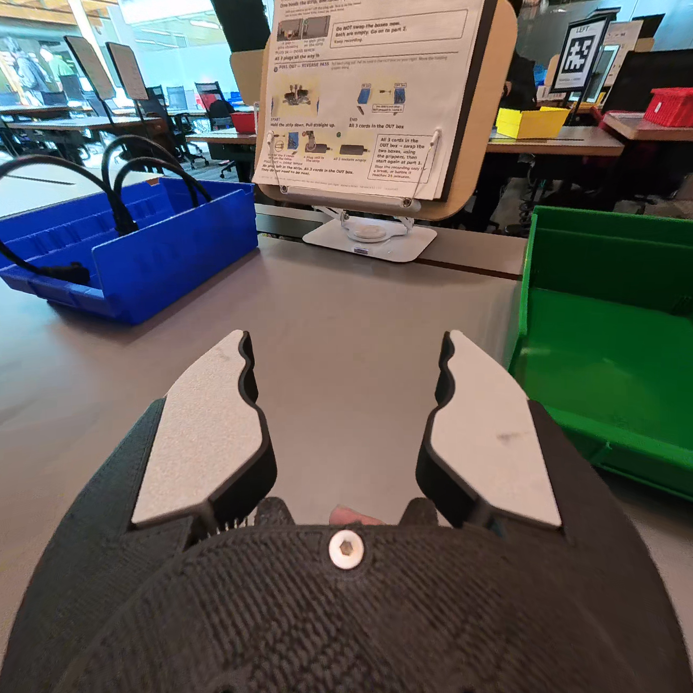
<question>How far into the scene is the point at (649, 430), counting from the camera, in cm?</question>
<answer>Looks like 23.7 centimeters.</answer>
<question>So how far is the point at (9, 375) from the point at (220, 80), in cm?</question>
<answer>Around 667.6 centimeters.</answer>
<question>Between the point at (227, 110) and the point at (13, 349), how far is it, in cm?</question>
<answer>Roughly 474.0 centimeters.</answer>
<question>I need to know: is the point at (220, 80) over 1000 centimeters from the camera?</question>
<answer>No</answer>
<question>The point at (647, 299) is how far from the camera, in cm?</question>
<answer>35.3 centimeters, roughly.</answer>
